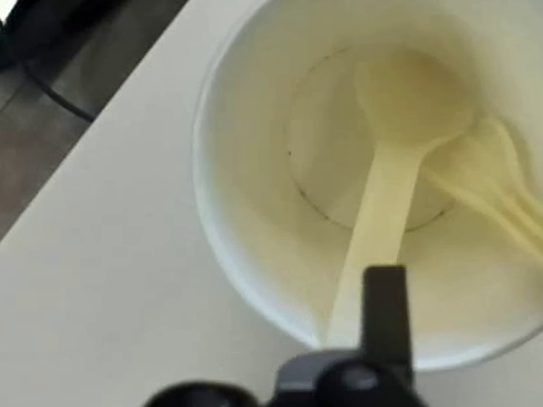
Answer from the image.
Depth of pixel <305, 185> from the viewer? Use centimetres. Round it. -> Roughly 30 centimeters.
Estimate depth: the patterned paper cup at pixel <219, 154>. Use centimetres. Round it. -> The camera is 21 centimeters from the patterned paper cup at pixel <219, 154>.
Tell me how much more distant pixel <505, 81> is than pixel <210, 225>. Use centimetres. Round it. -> Pixel <505, 81> is 5 centimeters farther back.
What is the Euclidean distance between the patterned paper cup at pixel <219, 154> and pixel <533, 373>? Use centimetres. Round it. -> Estimated: 16 centimeters.
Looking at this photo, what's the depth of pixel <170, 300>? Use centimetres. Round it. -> The camera is 31 centimeters from pixel <170, 300>.
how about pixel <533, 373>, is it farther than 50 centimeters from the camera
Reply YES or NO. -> NO.
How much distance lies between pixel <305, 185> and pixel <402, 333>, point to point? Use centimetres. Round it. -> Looks like 16 centimeters.
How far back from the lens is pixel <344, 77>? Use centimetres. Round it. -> Its depth is about 29 centimeters.
